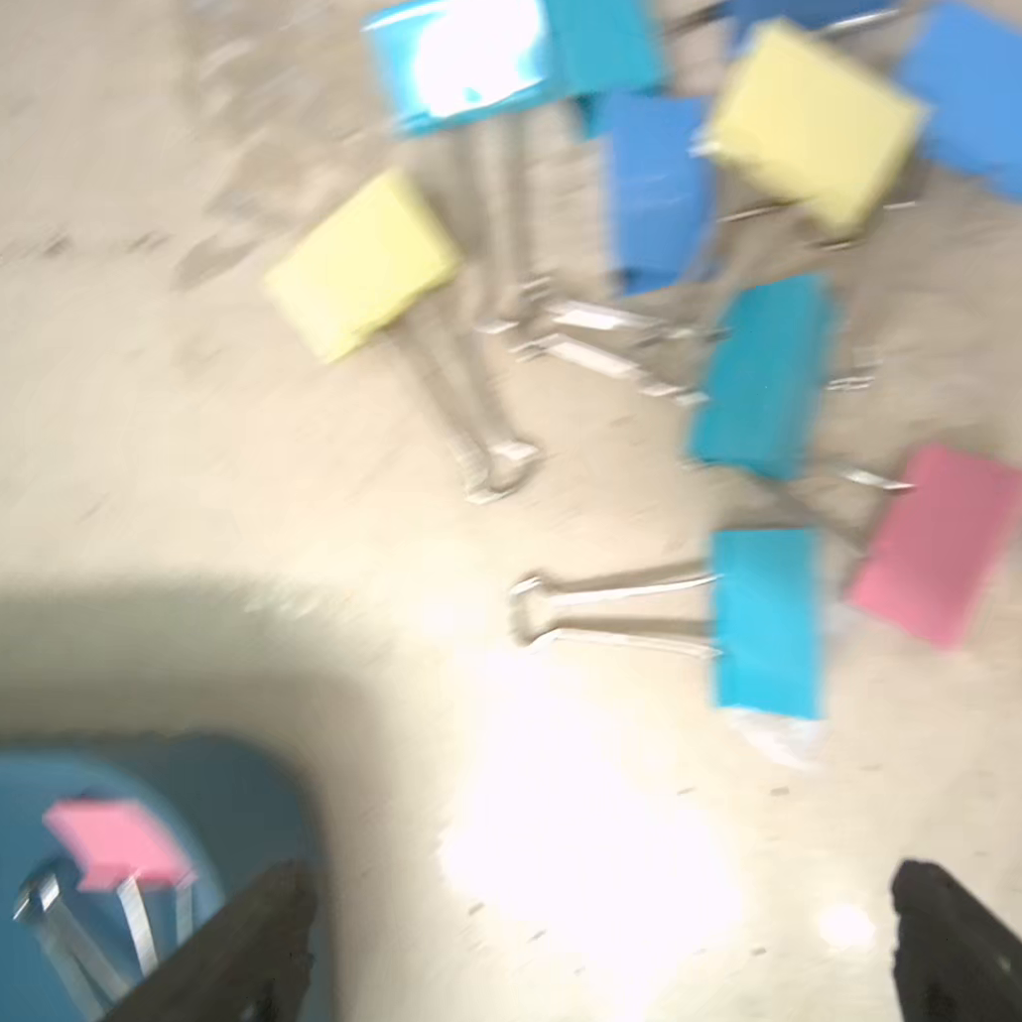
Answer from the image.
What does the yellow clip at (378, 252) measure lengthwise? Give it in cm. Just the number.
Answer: 5.7
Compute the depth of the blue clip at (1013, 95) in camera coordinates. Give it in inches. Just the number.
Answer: 7.4
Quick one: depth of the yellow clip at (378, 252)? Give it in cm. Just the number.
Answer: 21.3
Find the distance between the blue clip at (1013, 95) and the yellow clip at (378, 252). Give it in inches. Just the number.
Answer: 7.6
